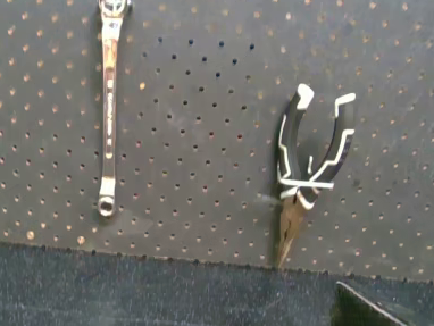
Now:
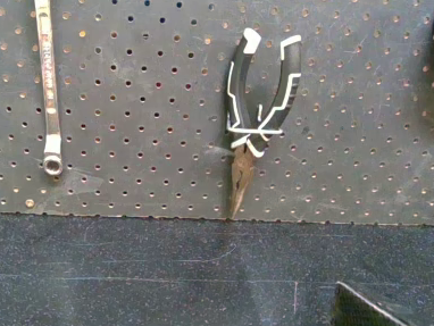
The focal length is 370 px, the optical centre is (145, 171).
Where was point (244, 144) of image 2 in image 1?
[294, 195]
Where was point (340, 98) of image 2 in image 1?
[392, 153]
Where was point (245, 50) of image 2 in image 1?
[299, 105]
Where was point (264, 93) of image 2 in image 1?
[315, 146]
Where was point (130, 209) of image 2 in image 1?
[176, 252]
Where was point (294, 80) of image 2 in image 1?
[348, 136]
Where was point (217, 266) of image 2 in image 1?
[264, 316]
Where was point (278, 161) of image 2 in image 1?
[327, 213]
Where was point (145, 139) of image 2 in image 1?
[196, 185]
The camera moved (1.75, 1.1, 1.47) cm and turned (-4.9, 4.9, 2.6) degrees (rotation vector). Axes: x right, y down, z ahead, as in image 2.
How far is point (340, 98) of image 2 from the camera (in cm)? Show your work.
Same point in image 1: (392, 153)
Lens distortion: small
With the camera's turn undone = (392, 153) rotated by (4.9, -4.9, -2.6) degrees = (349, 113)
Disparity in y = 113 - 98 = 15 px
Pixels from centre = 113 - 171 = -58 px
Depth = (focal length · move down - pixels from centre · move ahead) / disparity = (370 · 1.1 - (-58) · 1.47) / 15 = (407 - (-85.26)) / 15 = 492.26 / 15 = 32.8 cm
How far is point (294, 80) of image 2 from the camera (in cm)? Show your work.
Same point in image 1: (348, 136)
Lens distortion: small
With the camera's turn undone = (348, 136) rotated by (4.9, -4.9, -2.6) degrees = (308, 98)
Disparity in y = 98 - 80 = 18 px
Pixels from centre = 98 - 171 = -73 px
Depth = (focal length · move down - pixels from centre · move ahead) / disparity = (370 · 1.1 - (-73) · 1.47) / 18 = (407 - (-107.31)) / 18 = 514.31 / 18 = 28.6 cm
